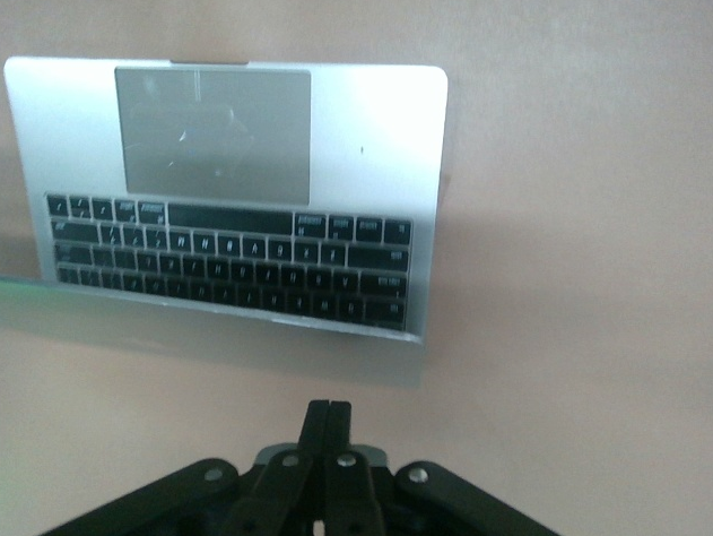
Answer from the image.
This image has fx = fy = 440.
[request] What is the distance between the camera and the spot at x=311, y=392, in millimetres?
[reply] It's about 335 millimetres away.
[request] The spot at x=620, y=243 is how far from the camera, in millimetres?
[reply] Roughly 270 millimetres.
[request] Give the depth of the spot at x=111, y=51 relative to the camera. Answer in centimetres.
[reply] I'd say 29.5 centimetres.
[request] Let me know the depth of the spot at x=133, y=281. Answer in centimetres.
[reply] It's 33.3 centimetres away.
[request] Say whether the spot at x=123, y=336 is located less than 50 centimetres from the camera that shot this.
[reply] yep
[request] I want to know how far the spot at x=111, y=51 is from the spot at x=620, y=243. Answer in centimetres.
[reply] Close to 35.7 centimetres.
